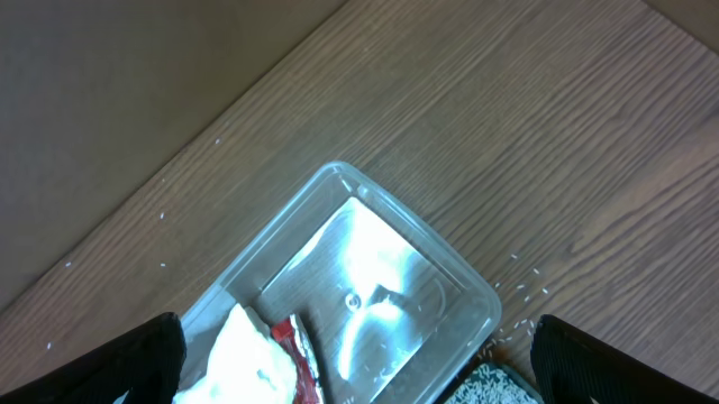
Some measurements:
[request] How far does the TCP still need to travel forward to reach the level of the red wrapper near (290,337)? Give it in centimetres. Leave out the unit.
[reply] 19
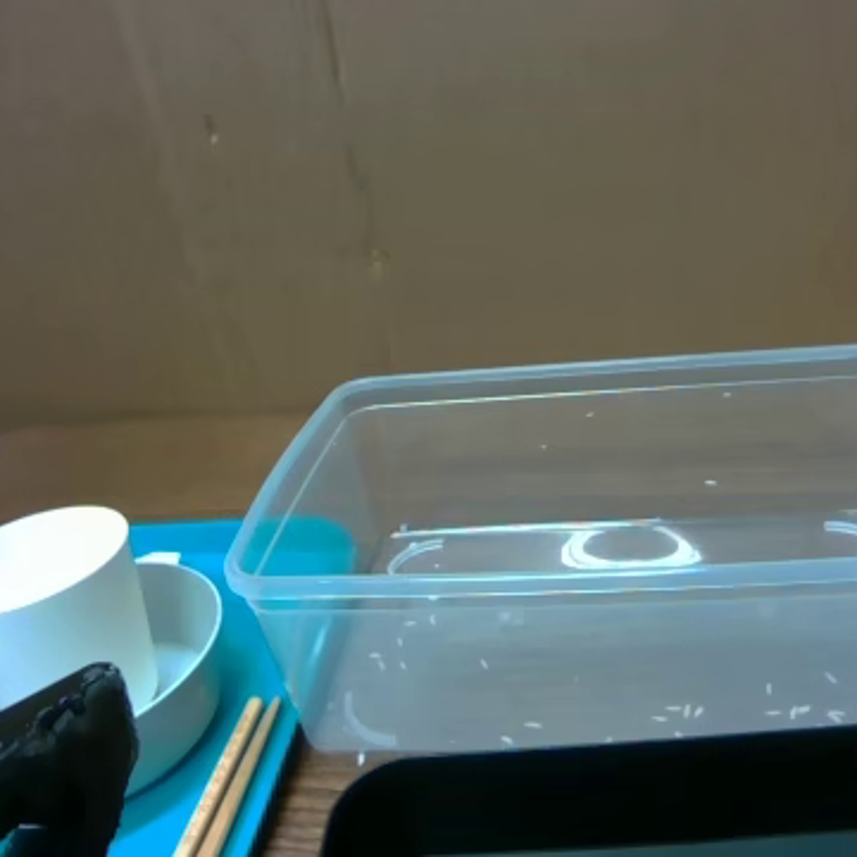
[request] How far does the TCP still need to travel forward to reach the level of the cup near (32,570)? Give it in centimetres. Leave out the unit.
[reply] 20
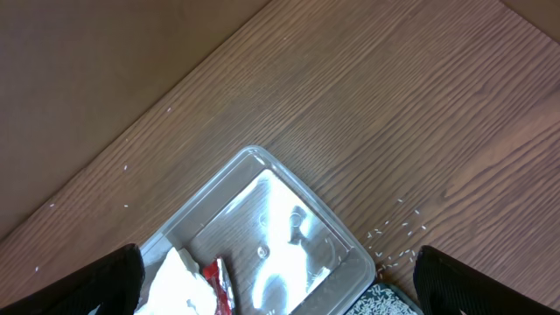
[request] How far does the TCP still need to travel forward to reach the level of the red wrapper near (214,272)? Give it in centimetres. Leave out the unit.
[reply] 18
